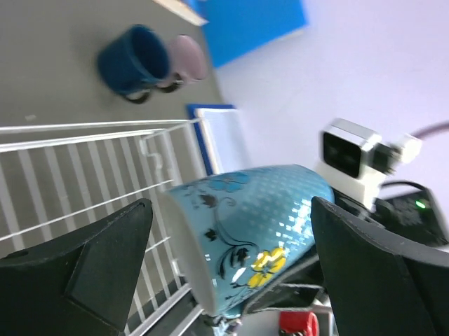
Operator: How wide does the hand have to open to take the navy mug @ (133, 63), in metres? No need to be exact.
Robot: 0.11 metres.
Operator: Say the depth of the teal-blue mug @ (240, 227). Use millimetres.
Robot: 148 millimetres.
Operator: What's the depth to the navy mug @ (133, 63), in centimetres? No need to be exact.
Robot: 40 centimetres.
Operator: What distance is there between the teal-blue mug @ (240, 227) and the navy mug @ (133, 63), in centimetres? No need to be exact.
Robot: 34 centimetres.
